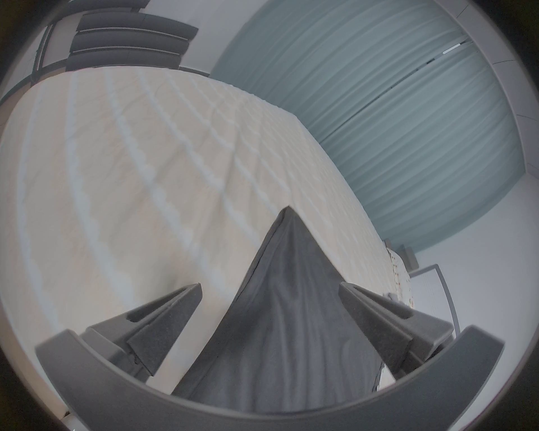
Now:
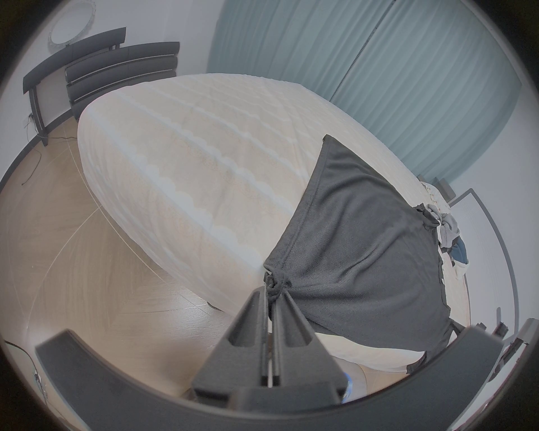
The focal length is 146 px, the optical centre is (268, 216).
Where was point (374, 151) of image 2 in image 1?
[347, 223]
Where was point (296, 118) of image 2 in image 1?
[245, 172]
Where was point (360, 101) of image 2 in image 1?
[351, 153]
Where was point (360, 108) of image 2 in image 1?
[348, 159]
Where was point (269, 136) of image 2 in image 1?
[142, 231]
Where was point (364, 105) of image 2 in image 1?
[354, 157]
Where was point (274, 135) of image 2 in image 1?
[156, 227]
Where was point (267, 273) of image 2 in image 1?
out of view
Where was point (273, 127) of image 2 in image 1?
[170, 201]
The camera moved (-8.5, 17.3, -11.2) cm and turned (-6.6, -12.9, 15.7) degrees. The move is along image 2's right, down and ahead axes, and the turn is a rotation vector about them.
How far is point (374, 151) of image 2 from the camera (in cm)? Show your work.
Same point in image 1: (347, 223)
Lens distortion: too large to triangulate
Depth by eye ≈ 54.6 cm
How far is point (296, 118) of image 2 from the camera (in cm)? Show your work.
Same point in image 1: (245, 172)
Lens distortion: too large to triangulate
Depth by eye ≈ 35.4 cm
